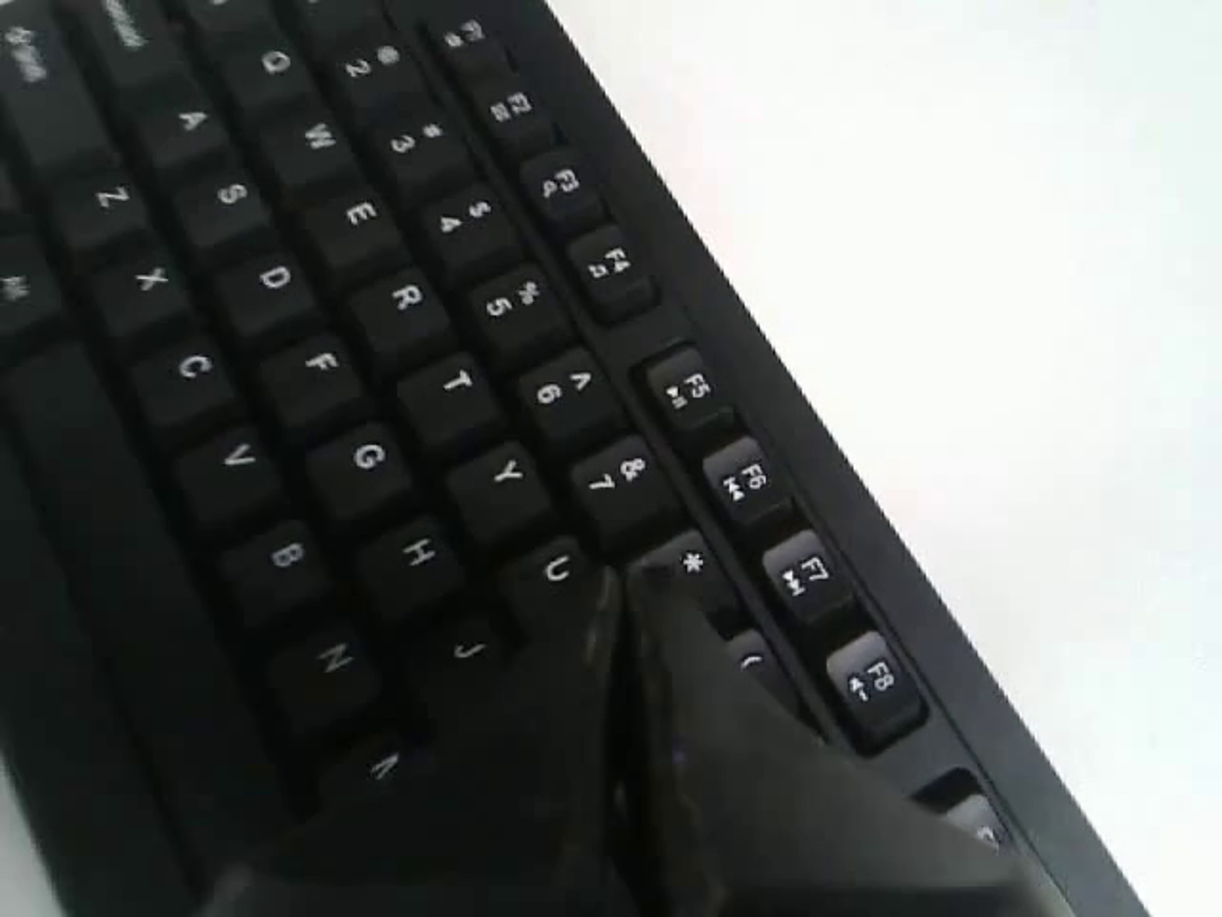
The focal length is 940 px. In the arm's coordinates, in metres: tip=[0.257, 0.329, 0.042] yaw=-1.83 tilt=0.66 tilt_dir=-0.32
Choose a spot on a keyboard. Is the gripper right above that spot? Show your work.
Keyboard: at (375, 348)
Going straight down, the gripper lands at: (604, 690)
Gap right in the image: about -0.042 m
Gap up in the image: about 0.056 m
Image right, in the arm's axes = (cos(yaw), sin(yaw)) = (cos(-1.83), sin(-1.83)) = (-0.256, -0.967)
Image up, in the arm's axes = (-sin(yaw), cos(yaw)) = (0.967, -0.256)
Move = gap right * image right + gap up * image up = -0.042 * (-0.256, -0.967) + 0.056 * (0.967, -0.256) = (0.065, 0.026) m
Target = tip + move = (0.257, 0.329) + (0.065, 0.026) = (0.322, 0.355) m
Distance to move = sqrt(0.065^2 + 0.026^2) = 0.070 m
Lined up (within 0.02 m)? 0.070 >= 0.02, so no
